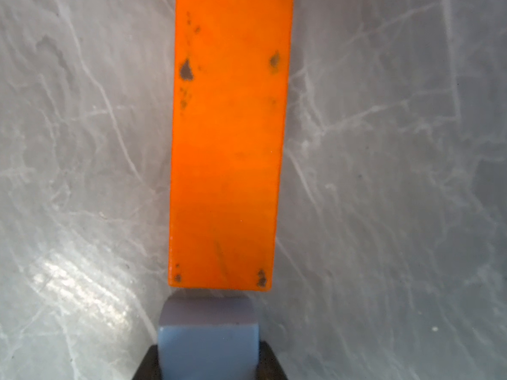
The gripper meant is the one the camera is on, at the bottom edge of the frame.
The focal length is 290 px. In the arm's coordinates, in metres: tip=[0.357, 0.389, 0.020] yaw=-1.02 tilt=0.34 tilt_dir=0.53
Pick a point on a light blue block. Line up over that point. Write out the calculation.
Light blue block: pixel (209, 329)
Spot straight below the gripper: (213, 360)
Error right in the image ≈ 0.000 m
Error up in the image ≈ 0.019 m
Image right, in the arm's axes = (cos(yaw), sin(yaw)) = (cos(-1.02), sin(-1.02)) = (0.523, -0.852)
Image up, in the arm's axes = (-sin(yaw), cos(yaw)) = (0.852, 0.523)
Move = error right × image right + error up × image up = 0.000 × (0.523, -0.852) + 0.019 × (0.852, 0.523) = (0.016, 0.010) m
New position = tip + move = (0.357, 0.389) + (0.016, 0.010) = (0.373, 0.399) m
Length of the move = √(0.016² + 0.010²) = 0.019 m
Lined up before the move (within 0.02 m)? 0.019 < 0.02, so yes
